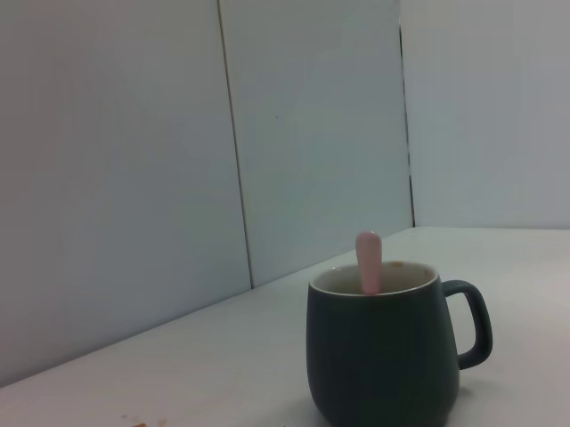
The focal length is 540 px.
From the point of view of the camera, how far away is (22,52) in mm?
458

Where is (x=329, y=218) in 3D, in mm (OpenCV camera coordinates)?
(71, 4, 765)

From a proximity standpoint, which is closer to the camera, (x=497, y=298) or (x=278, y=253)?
(x=497, y=298)

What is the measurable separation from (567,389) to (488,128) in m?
0.553

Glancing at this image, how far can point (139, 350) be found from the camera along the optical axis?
19.88 inches

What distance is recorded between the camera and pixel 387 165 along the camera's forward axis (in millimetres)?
865

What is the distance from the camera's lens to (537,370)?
37.2cm

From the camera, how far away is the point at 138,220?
54.4 centimetres

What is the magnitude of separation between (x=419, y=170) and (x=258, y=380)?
0.589 meters

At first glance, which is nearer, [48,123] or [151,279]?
[48,123]

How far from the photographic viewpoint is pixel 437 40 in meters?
0.844

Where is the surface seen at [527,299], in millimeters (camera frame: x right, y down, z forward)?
(234, 79, 515)

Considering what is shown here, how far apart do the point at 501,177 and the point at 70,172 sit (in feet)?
2.030

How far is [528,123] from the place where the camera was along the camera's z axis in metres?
0.785

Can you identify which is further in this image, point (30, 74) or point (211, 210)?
point (211, 210)

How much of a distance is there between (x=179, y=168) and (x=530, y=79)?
520 millimetres

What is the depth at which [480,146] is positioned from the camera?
835 millimetres

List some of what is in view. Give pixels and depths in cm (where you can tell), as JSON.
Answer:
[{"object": "cup", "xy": [385, 350], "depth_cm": 29.6}, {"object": "spoon", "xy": [367, 261]}]
